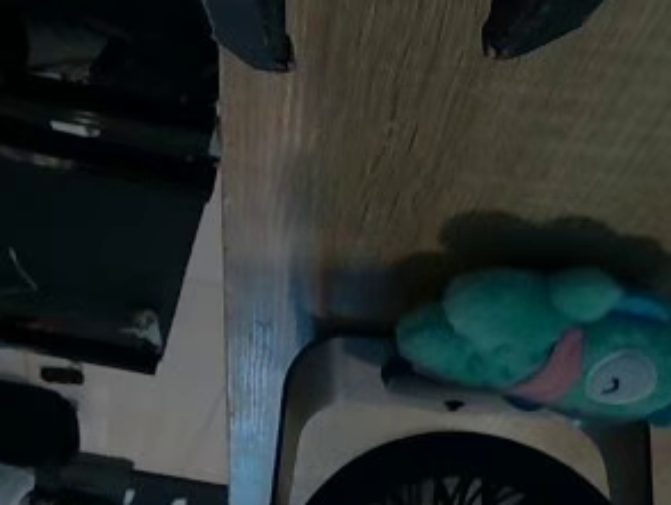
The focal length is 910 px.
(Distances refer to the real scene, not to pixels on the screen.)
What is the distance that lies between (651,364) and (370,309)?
0.319 feet

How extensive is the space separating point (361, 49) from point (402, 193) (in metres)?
0.062

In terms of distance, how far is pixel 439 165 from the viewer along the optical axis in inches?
10.01

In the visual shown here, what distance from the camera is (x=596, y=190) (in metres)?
0.261

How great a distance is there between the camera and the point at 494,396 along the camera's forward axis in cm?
31.2

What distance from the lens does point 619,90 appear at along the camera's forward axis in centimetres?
22.3

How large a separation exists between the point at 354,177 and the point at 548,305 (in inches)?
2.80

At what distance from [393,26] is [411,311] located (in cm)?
12.9

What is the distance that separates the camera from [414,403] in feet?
1.067

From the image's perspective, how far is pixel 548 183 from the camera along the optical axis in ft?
0.852

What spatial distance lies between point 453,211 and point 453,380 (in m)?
0.065

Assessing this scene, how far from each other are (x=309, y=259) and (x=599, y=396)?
0.329ft

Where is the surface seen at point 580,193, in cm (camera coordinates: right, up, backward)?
(6.9, 1.7, -26.2)

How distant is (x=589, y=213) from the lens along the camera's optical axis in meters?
0.272

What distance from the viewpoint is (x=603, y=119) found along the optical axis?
23.3 cm

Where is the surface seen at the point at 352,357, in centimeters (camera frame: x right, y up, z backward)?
(0.6, -3.7, -34.1)

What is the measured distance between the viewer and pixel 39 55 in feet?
4.018

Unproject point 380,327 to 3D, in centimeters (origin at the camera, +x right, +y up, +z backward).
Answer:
(1.6, -2.7, -34.6)
